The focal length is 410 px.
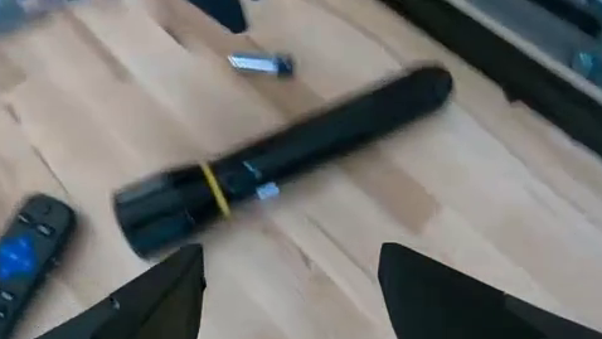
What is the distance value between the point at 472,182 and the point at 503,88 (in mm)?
78

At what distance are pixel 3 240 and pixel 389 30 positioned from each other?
31.4cm

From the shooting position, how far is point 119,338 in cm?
5.5

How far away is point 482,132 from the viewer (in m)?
0.301

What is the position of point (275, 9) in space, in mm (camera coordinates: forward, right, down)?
(340, -22, -130)

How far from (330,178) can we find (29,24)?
0.289 meters

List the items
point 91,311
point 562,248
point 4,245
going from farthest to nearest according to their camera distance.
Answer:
point 562,248
point 4,245
point 91,311

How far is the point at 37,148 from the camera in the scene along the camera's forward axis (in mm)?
291

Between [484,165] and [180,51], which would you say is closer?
[484,165]

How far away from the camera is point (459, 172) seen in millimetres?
289

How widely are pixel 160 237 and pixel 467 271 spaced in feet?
0.624

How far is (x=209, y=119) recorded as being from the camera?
0.990 ft

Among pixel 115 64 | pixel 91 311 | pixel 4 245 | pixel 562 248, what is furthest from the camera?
pixel 115 64

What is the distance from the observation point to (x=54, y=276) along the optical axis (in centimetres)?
25.5

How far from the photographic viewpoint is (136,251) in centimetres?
22.9

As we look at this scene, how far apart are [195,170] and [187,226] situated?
3.4cm

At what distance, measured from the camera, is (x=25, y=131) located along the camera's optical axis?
0.972 feet

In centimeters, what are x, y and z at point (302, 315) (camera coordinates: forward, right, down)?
(25.1, 0.1, 9.1)

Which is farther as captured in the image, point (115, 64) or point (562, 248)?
point (115, 64)

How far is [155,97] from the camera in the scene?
0.308 metres

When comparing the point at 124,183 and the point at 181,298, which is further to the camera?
the point at 124,183

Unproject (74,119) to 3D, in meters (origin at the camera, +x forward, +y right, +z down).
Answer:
(0.301, -0.174, -0.039)

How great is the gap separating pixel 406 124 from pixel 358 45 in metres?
0.081
